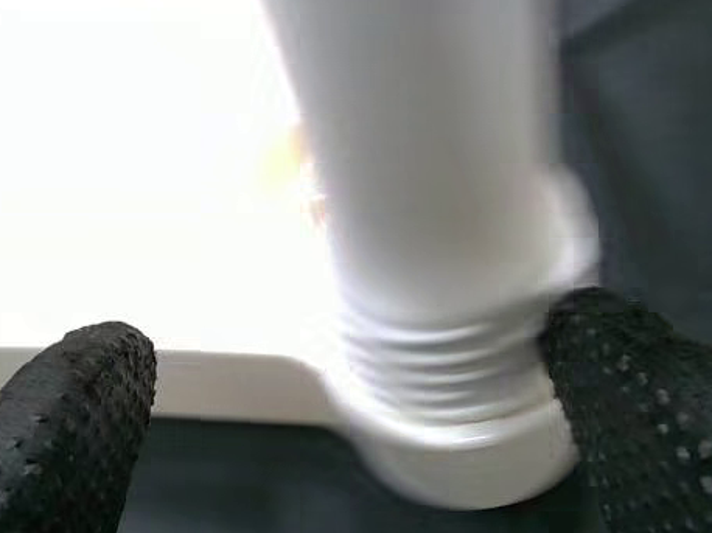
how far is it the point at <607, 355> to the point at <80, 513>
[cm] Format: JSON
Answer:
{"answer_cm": 6.5}
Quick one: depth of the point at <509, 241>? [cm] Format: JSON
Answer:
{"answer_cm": 9.1}
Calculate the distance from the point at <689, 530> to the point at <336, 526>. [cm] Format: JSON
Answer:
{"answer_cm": 9.5}
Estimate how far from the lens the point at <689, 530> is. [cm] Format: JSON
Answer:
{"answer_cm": 6.7}
